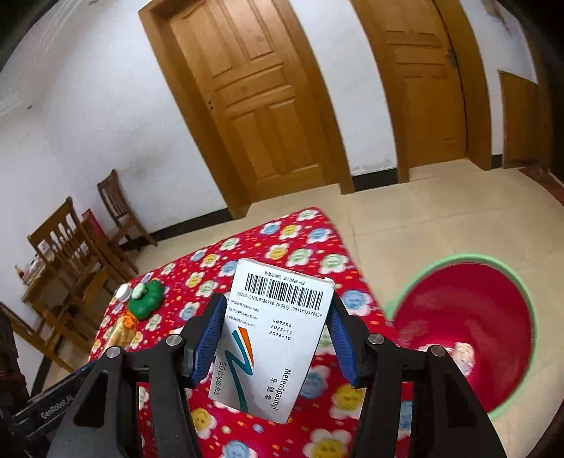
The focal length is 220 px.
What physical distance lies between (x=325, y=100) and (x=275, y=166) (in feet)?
2.26

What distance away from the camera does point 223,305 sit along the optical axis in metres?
0.11

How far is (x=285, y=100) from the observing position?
131.9 cm

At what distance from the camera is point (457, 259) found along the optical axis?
236mm

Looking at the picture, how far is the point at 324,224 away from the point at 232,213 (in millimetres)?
1465

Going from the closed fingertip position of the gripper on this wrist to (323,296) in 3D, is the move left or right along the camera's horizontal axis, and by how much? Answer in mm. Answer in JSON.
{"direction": "right", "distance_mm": 21}

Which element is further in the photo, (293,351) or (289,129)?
(289,129)

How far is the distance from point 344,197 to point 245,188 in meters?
0.84

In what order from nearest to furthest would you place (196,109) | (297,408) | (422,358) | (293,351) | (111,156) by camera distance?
(422,358)
(293,351)
(297,408)
(196,109)
(111,156)

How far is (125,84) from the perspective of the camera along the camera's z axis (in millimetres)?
1064

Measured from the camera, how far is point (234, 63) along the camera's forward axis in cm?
115.6

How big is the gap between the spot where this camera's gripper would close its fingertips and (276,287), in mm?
30

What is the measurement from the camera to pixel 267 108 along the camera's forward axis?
1374 mm

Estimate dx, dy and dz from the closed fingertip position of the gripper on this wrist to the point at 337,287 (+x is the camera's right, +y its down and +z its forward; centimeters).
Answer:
(7.3, 2.0, 12.7)

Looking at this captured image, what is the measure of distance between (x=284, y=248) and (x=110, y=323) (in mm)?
432

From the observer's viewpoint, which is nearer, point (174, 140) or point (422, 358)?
point (422, 358)

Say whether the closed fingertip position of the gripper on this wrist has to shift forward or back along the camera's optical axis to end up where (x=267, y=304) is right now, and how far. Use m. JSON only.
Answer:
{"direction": "back", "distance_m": 0.027}

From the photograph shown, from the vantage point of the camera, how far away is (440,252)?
83.8cm

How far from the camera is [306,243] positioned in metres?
0.35

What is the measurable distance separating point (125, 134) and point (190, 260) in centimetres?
171.5

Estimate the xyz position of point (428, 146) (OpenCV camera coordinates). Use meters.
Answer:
(1.238, -0.781, 1.345)

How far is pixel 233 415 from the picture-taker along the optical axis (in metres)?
0.17

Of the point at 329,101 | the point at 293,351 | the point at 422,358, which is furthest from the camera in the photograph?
the point at 329,101

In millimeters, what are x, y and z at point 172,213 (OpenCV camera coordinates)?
(-959, -257, 1834)

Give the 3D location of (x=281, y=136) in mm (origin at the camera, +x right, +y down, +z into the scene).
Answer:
(30, -786, 1498)

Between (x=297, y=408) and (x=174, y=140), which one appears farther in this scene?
(x=174, y=140)

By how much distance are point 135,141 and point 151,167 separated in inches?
11.02
